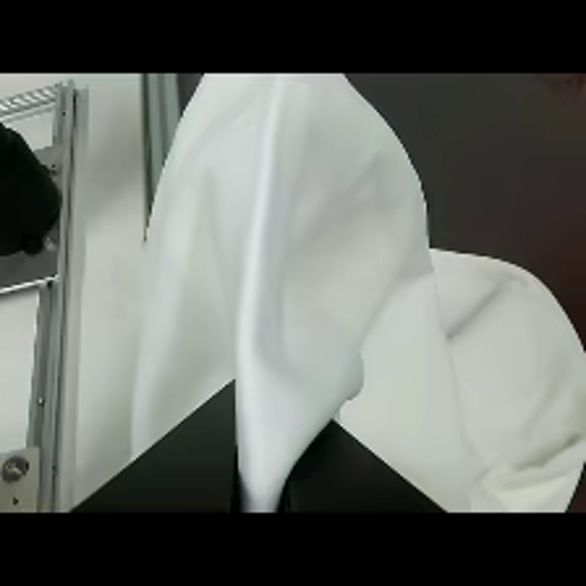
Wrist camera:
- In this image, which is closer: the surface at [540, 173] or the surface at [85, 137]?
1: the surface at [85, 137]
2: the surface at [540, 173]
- 2
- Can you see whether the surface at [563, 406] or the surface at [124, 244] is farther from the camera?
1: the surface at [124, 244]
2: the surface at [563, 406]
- 1
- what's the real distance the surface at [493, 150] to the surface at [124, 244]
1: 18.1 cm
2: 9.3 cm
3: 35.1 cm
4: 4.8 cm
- 3
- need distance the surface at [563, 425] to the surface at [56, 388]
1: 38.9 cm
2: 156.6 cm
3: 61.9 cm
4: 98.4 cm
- 1
